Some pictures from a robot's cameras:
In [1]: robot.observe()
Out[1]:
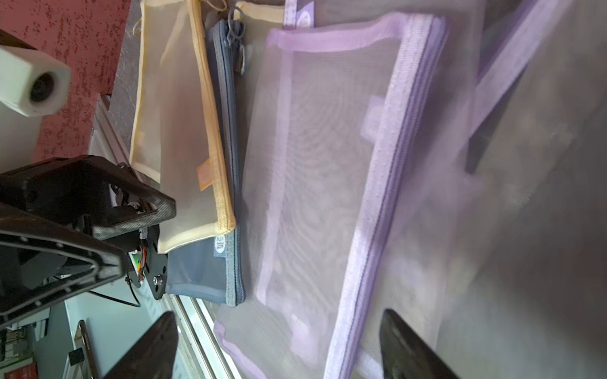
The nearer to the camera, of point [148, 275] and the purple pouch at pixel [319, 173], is the purple pouch at pixel [319, 173].
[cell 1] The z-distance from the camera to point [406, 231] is 0.148 metres.
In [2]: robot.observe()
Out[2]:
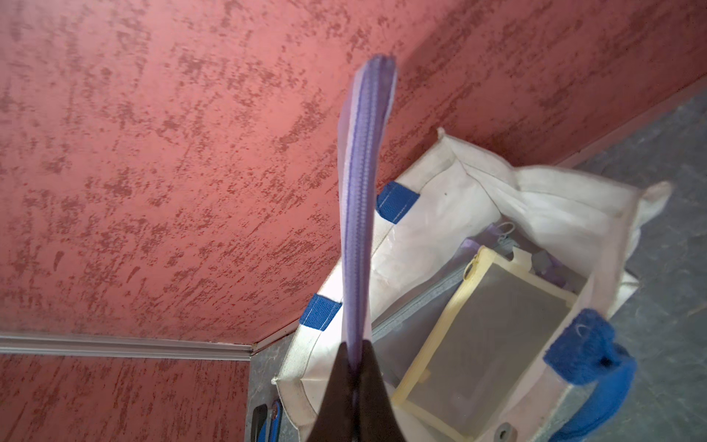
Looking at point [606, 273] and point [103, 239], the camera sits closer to point [606, 273].
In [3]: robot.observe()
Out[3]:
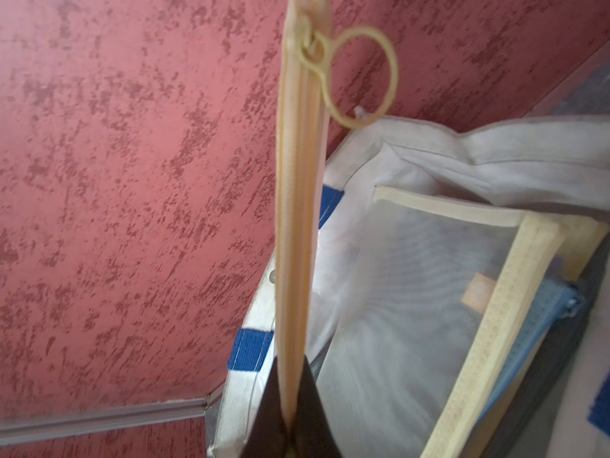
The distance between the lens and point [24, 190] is 0.195 metres.
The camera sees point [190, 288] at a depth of 0.362 metres.
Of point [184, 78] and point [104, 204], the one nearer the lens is point [184, 78].
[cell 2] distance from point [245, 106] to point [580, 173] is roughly 0.262 metres
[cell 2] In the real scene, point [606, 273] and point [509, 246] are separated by 0.165 metres, point to point.
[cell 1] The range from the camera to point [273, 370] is 0.189 metres.
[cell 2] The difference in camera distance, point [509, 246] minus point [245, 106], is 0.058 metres.
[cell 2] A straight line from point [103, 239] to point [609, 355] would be 0.515 metres long.
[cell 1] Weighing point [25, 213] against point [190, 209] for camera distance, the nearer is point [25, 213].
